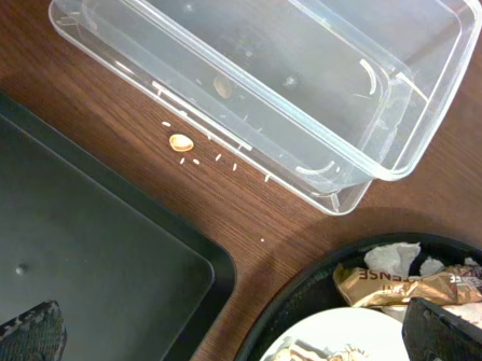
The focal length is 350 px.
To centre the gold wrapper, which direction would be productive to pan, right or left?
right
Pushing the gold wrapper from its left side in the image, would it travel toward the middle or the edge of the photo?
the edge
